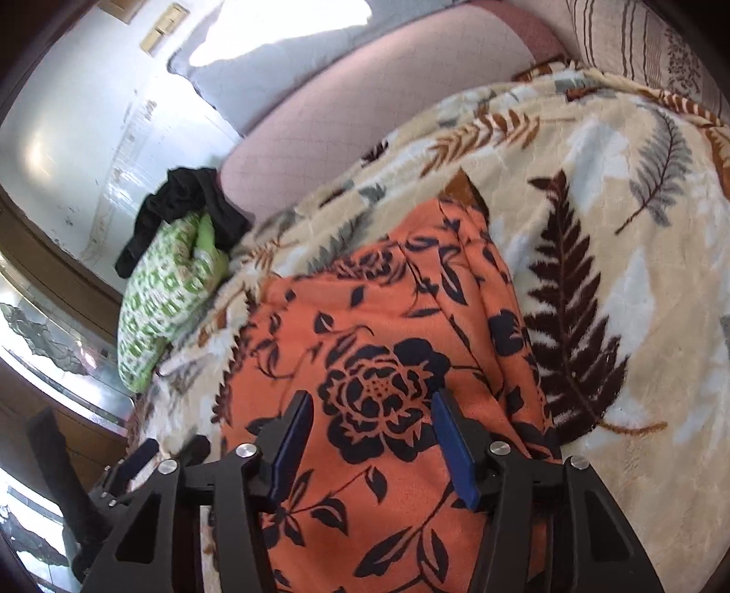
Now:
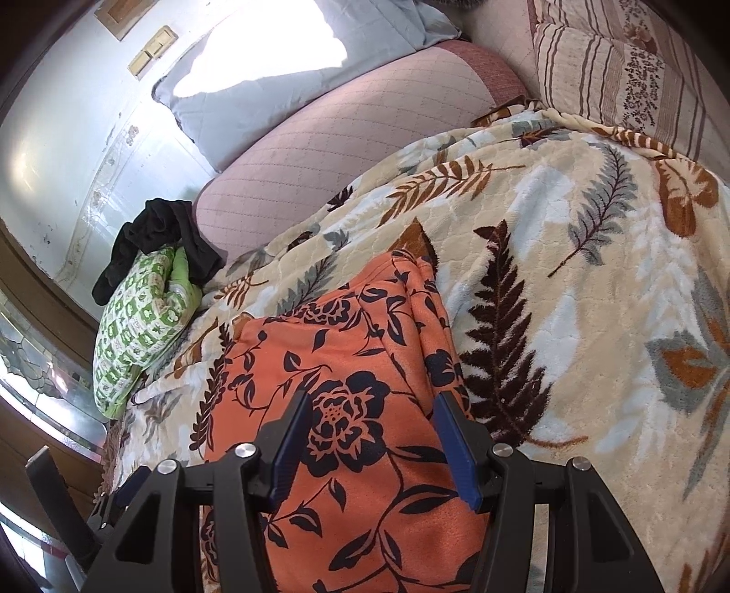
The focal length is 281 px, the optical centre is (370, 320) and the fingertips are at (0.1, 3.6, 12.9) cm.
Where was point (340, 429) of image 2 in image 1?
[391, 409]
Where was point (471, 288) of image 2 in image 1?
[530, 242]
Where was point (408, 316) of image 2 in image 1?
[465, 268]
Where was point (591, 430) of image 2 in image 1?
[669, 415]
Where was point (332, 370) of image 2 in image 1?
[373, 333]
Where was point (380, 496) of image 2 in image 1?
[434, 490]
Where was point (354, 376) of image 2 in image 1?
[405, 343]
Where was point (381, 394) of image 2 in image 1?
[440, 370]
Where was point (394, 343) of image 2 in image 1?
[452, 302]
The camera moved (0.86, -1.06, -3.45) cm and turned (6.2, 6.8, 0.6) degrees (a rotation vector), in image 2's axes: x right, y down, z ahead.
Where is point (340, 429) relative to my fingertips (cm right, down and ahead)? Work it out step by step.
In image 1: (391, 409)
Lens distortion: too large to triangulate
Estimated depth: about 15.5 cm
Right of the camera: about -1.7 cm
Down from the camera: about 6.4 cm
Offset = (right, down, depth) - fingertips = (-1.7, 6.4, 15.5) - (0.1, 3.6, 12.9) = (-1.8, 2.8, 2.6) cm
Between the fingers? no
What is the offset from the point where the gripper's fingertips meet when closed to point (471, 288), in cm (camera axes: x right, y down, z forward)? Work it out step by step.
In image 1: (530, 242)
Lens distortion: too large to triangulate
Estimated depth: about 22.0 cm
Right of the camera: about 8.4 cm
Down from the camera: about -2.7 cm
Offset = (right, down, depth) - fingertips = (8.4, -2.7, 22.0) - (0.1, 3.6, 12.9) = (8.3, -6.3, 9.1) cm
Between the fingers? no
